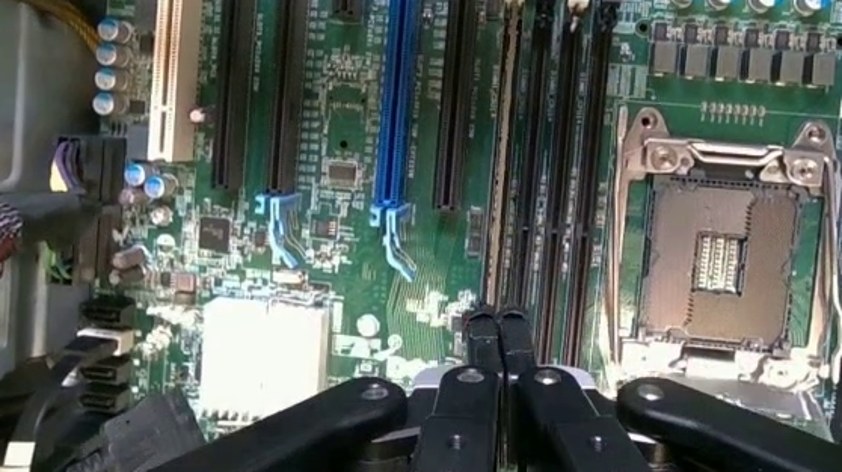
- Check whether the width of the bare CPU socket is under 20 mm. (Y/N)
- N
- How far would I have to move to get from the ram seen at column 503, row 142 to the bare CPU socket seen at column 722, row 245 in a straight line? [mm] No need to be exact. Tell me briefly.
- Estimated: 83 mm.
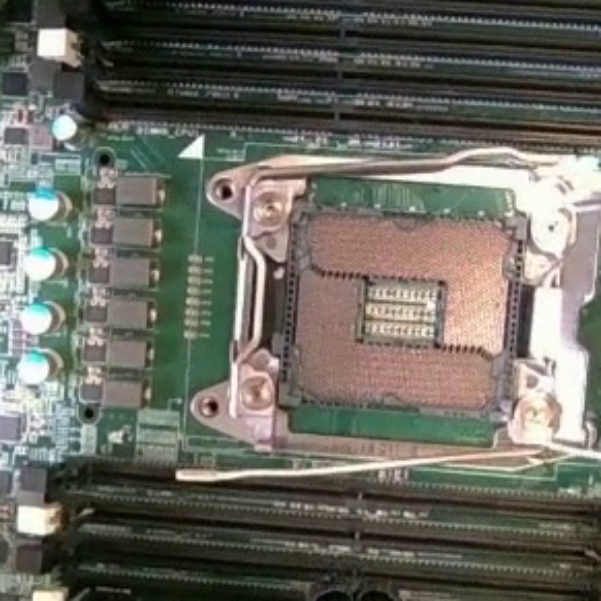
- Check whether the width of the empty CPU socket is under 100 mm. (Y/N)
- Y
